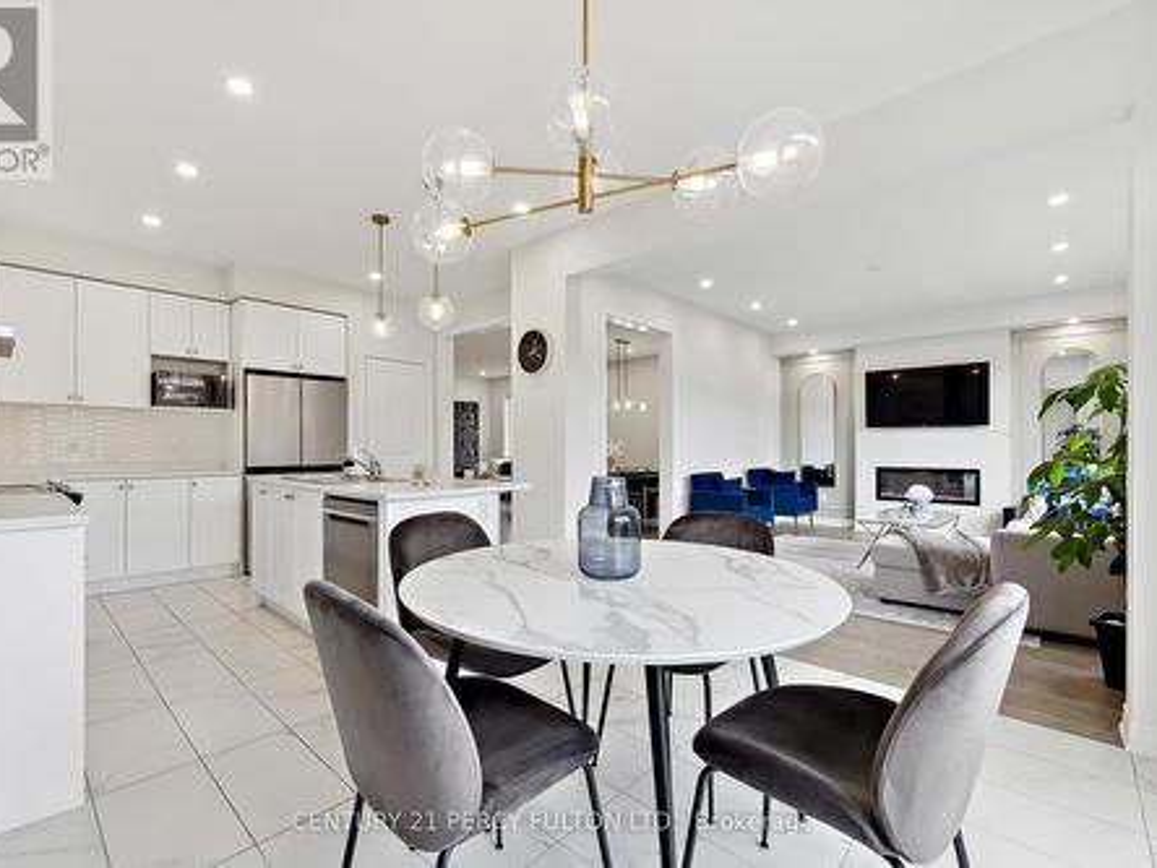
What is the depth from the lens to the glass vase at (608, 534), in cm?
154.3
